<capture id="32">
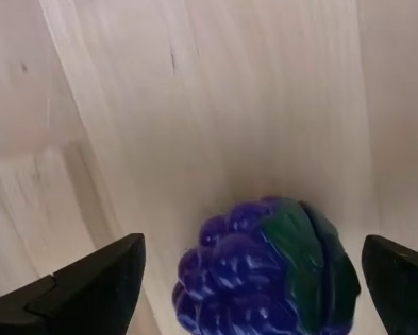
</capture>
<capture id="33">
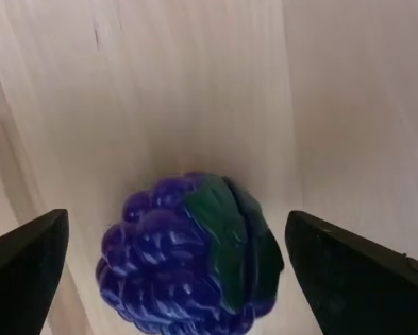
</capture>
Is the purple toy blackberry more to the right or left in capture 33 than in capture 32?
Left

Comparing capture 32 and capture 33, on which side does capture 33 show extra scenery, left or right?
Right

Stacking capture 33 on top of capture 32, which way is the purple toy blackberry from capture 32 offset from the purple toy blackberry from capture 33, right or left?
Right

